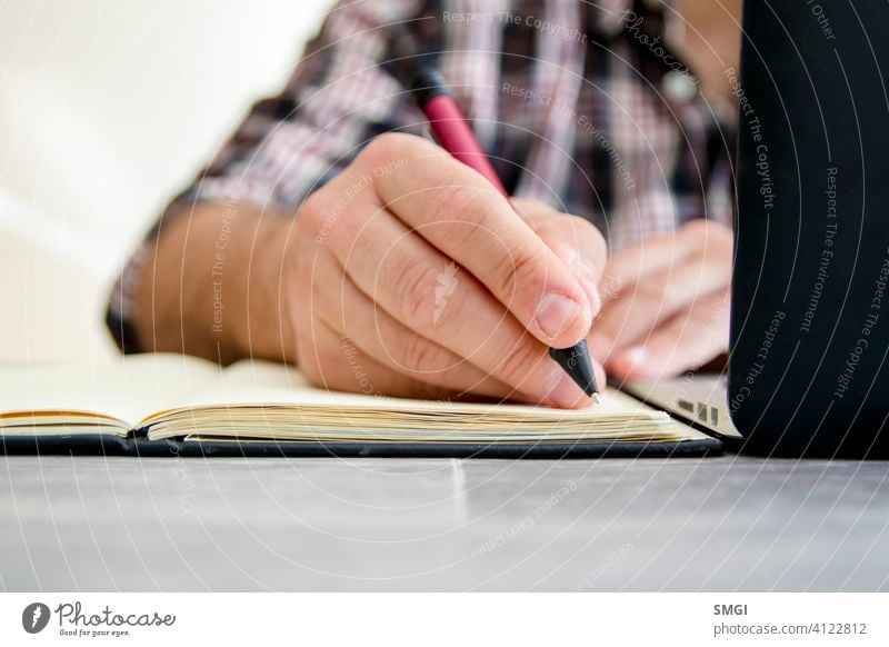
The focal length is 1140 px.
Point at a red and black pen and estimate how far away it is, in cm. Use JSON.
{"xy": [478, 160], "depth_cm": 37.7}
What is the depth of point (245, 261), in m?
0.494
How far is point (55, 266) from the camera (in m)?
0.549
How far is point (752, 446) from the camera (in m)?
0.309
